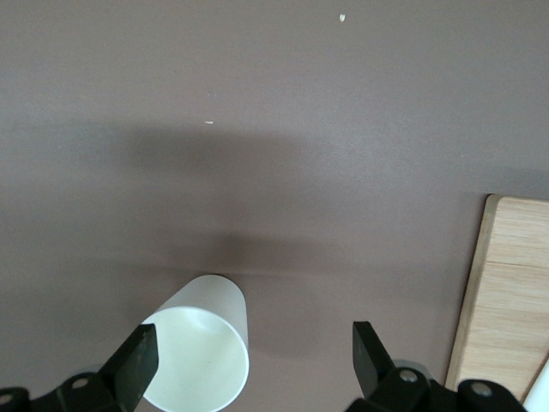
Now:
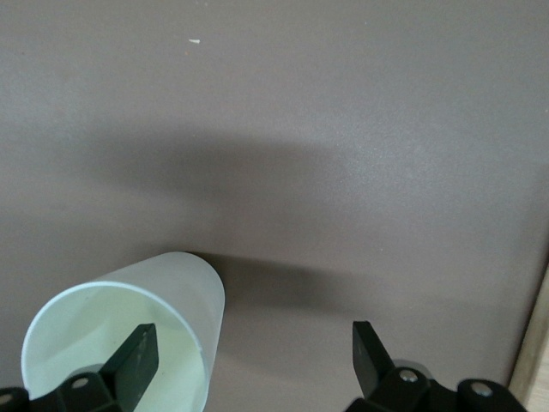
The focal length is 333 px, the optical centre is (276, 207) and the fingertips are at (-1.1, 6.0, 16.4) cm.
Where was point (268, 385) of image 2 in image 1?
[282, 365]
